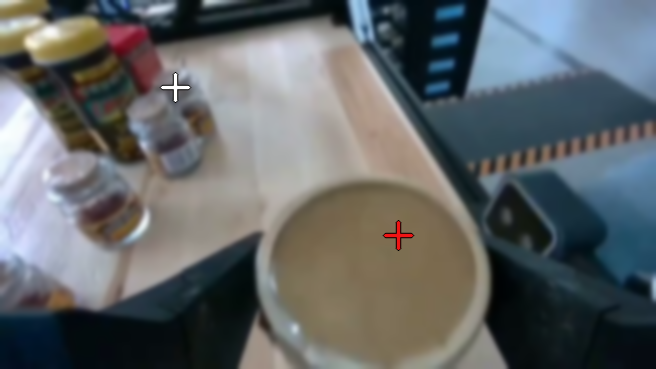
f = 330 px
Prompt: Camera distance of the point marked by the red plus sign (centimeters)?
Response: 9 centimetres

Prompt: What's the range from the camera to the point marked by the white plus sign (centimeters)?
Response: 27 centimetres

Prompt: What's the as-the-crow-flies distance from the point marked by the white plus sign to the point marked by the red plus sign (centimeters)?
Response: 25 centimetres

